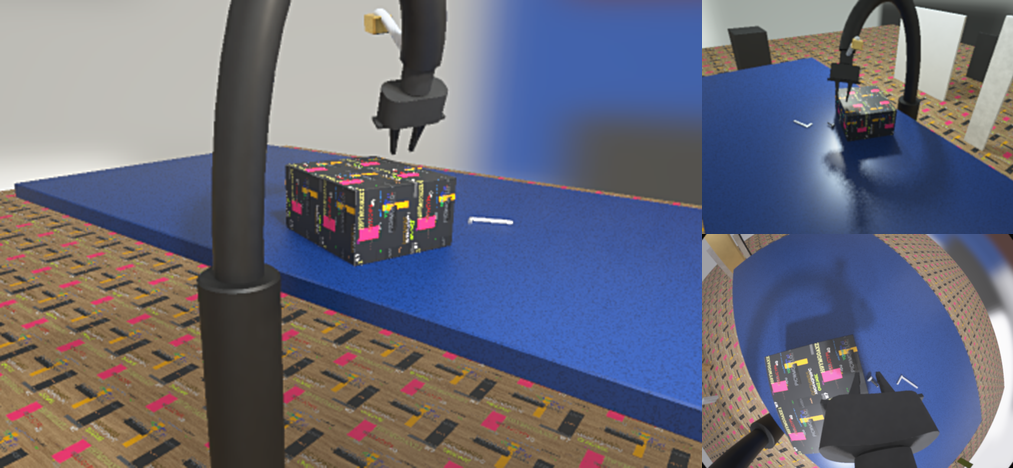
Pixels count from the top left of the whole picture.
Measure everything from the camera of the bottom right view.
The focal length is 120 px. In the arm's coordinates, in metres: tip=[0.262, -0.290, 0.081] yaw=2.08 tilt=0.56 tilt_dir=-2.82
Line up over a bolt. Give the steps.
Bolt: at (872, 381)
Going straight down, the gripper lands at: (856, 372)
Error right in the image ≈ 0.036 m
Error up in the image ≈ -0.024 m
Image right, in the arm's axes = (cos(yaw), sin(yaw)) = (cos(2.08), sin(2.08)) = (-0.487, 0.873)
Image up, in the arm's axes = (-sin(yaw), cos(yaw)) = (-0.873, -0.487)
Move = error right * image right + error up * image up = 0.036 * (-0.487, 0.873) + (-0.024) * (-0.873, -0.487) = (0.003, 0.043) m
New position = tip + move = (0.262, -0.290) + (0.003, 0.043) = (0.265, -0.247) m
Distance to move = sqrt(0.003^2 + 0.043^2) = 0.043 m
Lined up already (within 0.02 m)? 0.043 >= 0.02, so no
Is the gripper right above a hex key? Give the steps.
Hex key: at (907, 381)
Going straight down, the gripper lands at: (856, 372)
Error right in the image ≈ 0.135 m
Error up in the image ≈ -0.031 m
Image right, in the arm's axes = (cos(yaw), sin(yaw)) = (cos(2.08), sin(2.08)) = (-0.487, 0.873)
Image up, in the arm's axes = (-sin(yaw), cos(yaw)) = (-0.873, -0.487)
Move = error right * image right + error up * image up = 0.135 * (-0.487, 0.873) + (-0.031) * (-0.873, -0.487) = (-0.039, 0.133) m
New position = tip + move = (0.262, -0.290) + (-0.039, 0.133) = (0.223, -0.157) m
Distance to move = sqrt((-0.039)^2 + 0.133^2) = 0.139 m
Lined up (within 0.02 m)? 0.139 >= 0.02, so no
